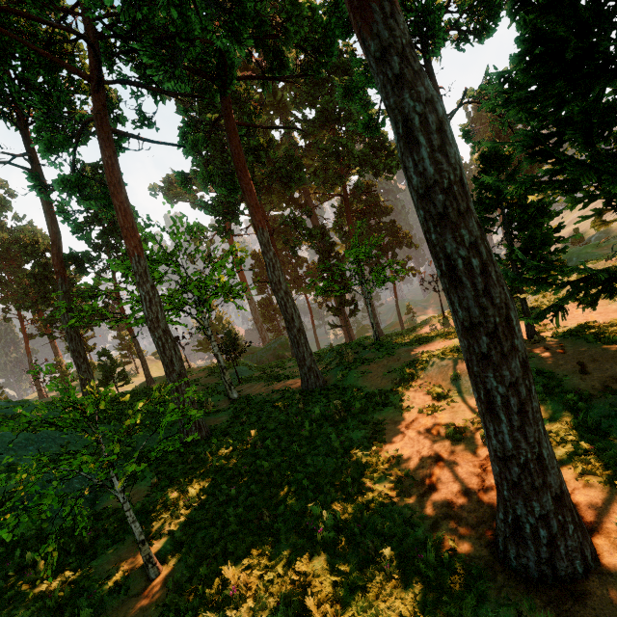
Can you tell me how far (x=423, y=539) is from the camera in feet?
20.4

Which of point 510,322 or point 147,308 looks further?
point 147,308

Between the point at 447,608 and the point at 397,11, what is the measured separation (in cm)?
923

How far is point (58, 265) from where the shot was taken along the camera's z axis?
22.2m

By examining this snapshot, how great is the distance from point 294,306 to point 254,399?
629 centimetres

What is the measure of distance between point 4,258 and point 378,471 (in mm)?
67325

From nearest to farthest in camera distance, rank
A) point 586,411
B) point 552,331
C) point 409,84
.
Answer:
1. point 409,84
2. point 586,411
3. point 552,331

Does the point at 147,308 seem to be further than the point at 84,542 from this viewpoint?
Yes

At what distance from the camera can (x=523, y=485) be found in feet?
15.5

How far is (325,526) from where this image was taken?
7.28m

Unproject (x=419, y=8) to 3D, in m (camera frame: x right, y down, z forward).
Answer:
(5.18, -13.96, 14.34)

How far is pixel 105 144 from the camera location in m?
14.1

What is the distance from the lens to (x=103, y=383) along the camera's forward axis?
107ft

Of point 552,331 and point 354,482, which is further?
point 552,331

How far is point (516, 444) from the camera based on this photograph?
4.68 meters

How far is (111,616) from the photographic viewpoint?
6.62m

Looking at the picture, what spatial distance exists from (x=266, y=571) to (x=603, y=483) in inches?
273

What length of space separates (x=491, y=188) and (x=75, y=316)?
25.4 meters

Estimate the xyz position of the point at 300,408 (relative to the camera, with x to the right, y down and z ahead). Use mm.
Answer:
(-385, 4692, 14508)

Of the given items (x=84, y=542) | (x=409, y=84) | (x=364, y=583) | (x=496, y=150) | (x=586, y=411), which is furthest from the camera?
(x=496, y=150)

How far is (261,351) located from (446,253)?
1575 inches

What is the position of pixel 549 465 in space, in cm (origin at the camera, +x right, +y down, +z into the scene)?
(365, 238, 468)

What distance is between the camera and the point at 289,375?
2262 cm
